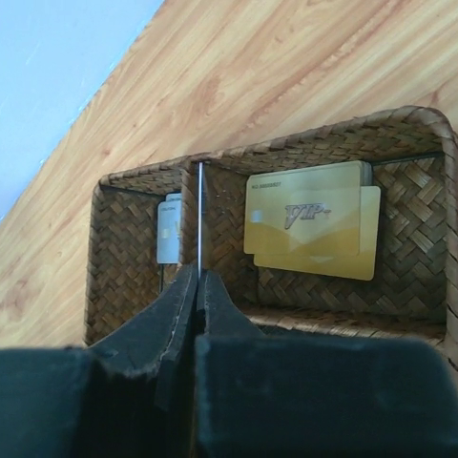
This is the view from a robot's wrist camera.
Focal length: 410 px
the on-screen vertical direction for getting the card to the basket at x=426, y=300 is down
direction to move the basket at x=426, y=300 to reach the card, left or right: left
